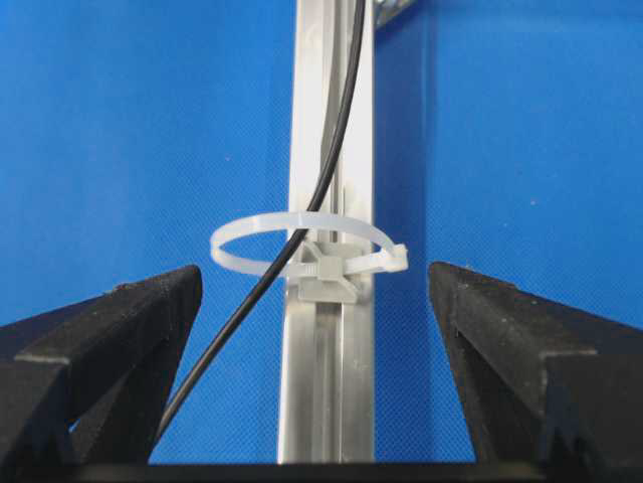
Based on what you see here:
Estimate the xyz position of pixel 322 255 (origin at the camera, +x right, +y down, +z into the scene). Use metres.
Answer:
(0.001, 0.001, 0.208)

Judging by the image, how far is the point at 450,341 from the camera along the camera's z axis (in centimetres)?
13.8

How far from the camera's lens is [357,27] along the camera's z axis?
0.24 m

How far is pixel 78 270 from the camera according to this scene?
24.5 centimetres

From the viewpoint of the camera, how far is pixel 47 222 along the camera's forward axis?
25.1cm

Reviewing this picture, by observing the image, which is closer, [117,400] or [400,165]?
[117,400]

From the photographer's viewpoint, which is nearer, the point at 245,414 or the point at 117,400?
the point at 117,400

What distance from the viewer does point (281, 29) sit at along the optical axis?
0.920 ft

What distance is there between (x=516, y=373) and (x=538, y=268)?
6.04 inches

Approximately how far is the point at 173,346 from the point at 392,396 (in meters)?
0.11

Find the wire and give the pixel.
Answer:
(252, 303)

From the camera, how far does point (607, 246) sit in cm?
24.7

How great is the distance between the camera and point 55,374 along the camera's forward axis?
0.09 m

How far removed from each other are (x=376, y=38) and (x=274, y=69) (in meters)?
0.04

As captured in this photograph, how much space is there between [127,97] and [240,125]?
0.162 ft

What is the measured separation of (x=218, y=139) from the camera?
0.862 ft

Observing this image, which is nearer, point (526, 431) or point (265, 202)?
point (526, 431)

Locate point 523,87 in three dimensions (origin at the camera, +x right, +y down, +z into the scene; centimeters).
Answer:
(8.5, -6.8, 27.0)
